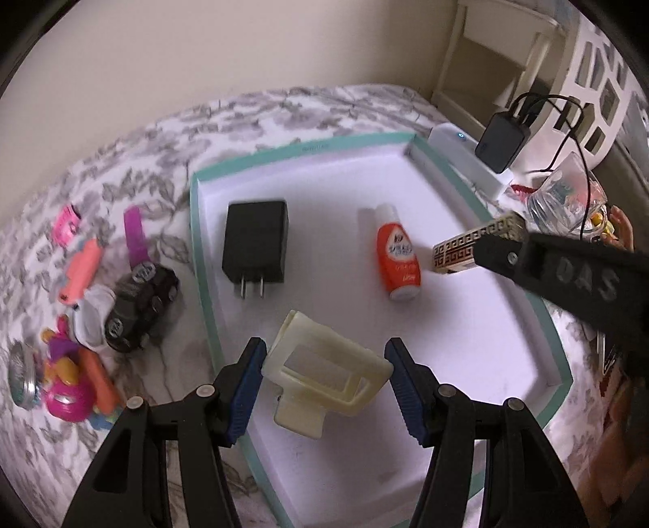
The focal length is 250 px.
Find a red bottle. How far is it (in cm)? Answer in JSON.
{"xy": [397, 259], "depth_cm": 15.9}
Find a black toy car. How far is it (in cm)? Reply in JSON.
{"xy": [145, 294], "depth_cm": 13.2}
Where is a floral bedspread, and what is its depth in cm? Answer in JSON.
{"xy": [147, 169], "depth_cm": 22.5}
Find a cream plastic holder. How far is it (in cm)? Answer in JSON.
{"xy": [323, 373], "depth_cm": 14.5}
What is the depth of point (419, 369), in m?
0.09
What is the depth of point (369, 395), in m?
0.11
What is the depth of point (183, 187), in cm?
21.2
